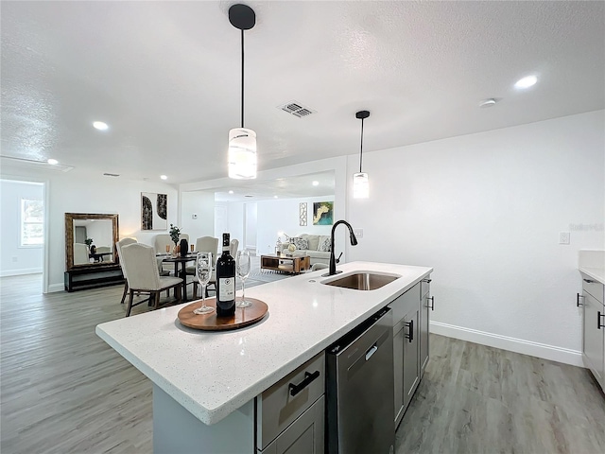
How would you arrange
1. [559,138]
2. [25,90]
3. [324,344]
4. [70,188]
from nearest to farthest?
[324,344] → [25,90] → [559,138] → [70,188]

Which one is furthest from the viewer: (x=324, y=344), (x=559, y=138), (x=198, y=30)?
(x=559, y=138)

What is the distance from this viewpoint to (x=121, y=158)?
163 inches

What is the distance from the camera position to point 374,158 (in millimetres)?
3684

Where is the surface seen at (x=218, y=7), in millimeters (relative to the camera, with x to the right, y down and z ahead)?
(-388, -1020, 1272)

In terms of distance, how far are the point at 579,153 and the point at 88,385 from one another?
15.1 feet

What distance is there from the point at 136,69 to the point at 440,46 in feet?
6.19

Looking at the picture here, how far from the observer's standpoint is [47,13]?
4.36 ft

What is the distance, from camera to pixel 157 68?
1798mm

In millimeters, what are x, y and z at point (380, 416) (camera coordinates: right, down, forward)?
(367, 892, 1291)

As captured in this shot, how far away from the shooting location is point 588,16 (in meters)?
1.33

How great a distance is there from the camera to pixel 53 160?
4.23 m

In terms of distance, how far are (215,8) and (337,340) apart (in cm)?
157

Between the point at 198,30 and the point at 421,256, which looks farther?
the point at 421,256

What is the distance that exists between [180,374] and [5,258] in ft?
29.9

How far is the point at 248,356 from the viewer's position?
0.85 m

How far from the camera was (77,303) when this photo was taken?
4.36m

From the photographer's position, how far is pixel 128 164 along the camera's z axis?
4.55 m

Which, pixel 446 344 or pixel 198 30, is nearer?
pixel 198 30

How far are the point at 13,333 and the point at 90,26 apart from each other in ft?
11.8

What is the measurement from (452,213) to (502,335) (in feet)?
4.41

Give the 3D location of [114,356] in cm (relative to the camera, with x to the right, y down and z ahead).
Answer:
(-179, 123, 262)

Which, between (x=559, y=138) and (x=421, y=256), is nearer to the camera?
(x=559, y=138)
